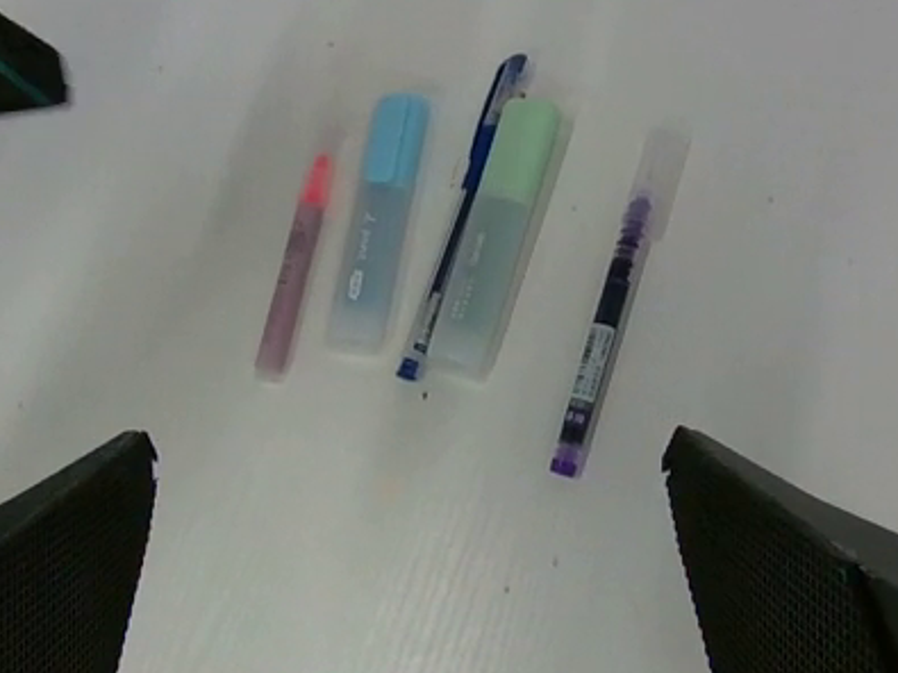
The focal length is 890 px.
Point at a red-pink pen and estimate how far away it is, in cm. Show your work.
Position in the image: (273, 358)
Edges: (268, 379), (324, 154)
Span in pixels = sqrt((324 - 268)^2 + (379 - 154)^2) = 232 px
Real span: about 10.6 cm
Distance = focal length * real span / span in pixels = 890 * 10.6 / 232 = 40.7 cm
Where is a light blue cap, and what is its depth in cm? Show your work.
Position in the image: (401, 114)
Edges: (369, 133), (422, 145)
Span in pixels = sqrt((422 - 369)^2 + (145 - 133)^2) = 54 px
Real span: about 2.4 cm
Distance = focal length * real span / span in pixels = 890 * 2.4 / 54 = 39.6 cm
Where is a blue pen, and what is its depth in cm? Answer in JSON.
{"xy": [510, 73], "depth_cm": 38.2}
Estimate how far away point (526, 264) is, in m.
0.359
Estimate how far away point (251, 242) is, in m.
0.405
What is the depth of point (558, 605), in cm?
31.6
